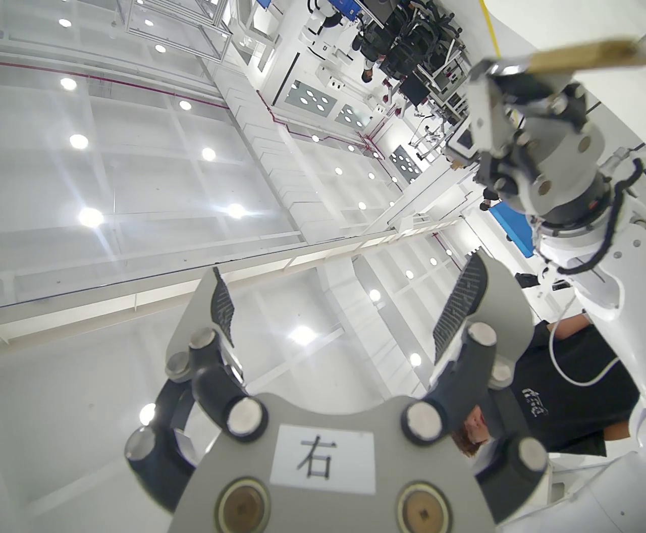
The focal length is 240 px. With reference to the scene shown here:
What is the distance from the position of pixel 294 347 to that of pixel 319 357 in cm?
41.1

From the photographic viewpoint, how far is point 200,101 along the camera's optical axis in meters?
4.712

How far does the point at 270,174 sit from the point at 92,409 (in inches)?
152.49

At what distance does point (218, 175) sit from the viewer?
13.288 feet

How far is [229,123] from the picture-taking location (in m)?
4.840

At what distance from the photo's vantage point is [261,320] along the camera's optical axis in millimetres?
3305

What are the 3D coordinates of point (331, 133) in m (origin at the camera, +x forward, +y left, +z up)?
(6.798, -0.231, 3.448)

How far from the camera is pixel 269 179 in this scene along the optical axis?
443.4 centimetres

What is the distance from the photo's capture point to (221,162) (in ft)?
13.818

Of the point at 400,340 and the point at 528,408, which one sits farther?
the point at 400,340

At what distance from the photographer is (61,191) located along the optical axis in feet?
8.560

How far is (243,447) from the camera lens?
5.9cm

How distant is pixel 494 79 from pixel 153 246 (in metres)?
3.553

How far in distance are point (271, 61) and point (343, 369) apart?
6.485m

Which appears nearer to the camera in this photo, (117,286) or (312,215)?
(117,286)

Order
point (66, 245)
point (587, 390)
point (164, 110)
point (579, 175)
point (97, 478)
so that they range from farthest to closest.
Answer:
1. point (164, 110)
2. point (66, 245)
3. point (97, 478)
4. point (587, 390)
5. point (579, 175)

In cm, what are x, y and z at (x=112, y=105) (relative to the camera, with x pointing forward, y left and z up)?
(358.5, 334.2, 238.8)

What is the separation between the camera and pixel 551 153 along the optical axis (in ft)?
0.548

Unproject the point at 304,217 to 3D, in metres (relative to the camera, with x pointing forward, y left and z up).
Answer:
(4.197, 0.324, 0.670)

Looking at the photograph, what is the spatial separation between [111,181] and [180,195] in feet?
2.716

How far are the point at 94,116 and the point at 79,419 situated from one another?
3.974 m

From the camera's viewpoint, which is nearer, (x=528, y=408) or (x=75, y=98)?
(x=528, y=408)

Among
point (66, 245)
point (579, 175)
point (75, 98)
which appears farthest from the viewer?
point (75, 98)
